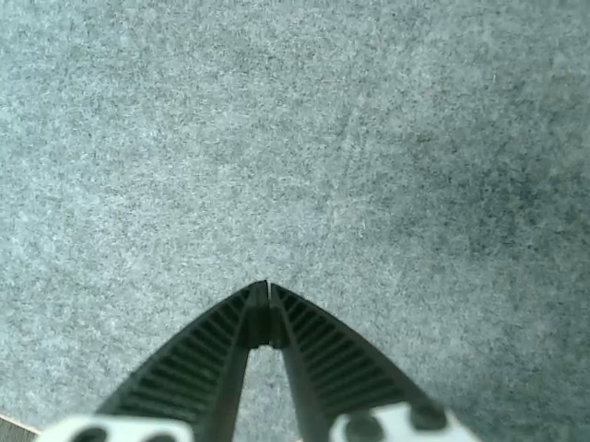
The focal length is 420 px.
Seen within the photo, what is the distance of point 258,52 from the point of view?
0.769 feet

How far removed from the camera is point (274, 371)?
0.241 metres

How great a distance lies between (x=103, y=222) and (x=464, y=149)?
211 mm

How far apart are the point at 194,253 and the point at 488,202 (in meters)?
0.166

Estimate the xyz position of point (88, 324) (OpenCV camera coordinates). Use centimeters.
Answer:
(-12.5, 6.3, 25.6)

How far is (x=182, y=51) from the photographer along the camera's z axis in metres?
0.241

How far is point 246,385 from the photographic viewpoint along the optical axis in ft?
0.798

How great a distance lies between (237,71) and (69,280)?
162 mm

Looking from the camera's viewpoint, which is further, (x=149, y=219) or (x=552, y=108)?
(x=149, y=219)

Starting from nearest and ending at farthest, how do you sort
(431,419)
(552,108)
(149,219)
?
1. (431,419)
2. (552,108)
3. (149,219)

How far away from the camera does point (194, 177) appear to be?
243mm

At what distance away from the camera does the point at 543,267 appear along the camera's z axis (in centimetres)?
22.0

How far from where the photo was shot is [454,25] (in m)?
0.219

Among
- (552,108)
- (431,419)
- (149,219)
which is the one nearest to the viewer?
(431,419)

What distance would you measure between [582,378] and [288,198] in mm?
184

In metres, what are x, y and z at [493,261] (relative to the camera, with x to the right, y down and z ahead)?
(0.107, 0.021, 0.223)

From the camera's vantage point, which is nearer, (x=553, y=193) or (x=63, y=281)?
(x=553, y=193)

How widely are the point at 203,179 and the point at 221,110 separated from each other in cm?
4.1

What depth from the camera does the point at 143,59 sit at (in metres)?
0.244

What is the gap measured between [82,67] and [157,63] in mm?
47

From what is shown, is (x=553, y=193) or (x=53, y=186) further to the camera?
(x=53, y=186)

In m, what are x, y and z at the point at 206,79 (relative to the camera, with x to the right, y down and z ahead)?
(-0.050, -0.082, 0.239)

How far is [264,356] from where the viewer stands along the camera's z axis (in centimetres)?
24.2
